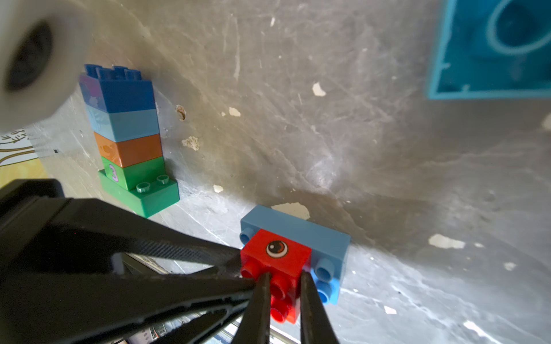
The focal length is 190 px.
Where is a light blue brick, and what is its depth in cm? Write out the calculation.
Location: (119, 127)
Endpoints: (120, 141), (122, 112)
Apparent span = √((122 - 120)² + (141 - 112)²) = 29 px
Physical span ≈ 1.8 cm
Distance = focal length × physical span / apparent span = 190 × 1.8 / 29 = 11.8 cm
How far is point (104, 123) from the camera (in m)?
0.127
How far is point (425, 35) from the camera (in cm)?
6.1
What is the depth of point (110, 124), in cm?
12.3
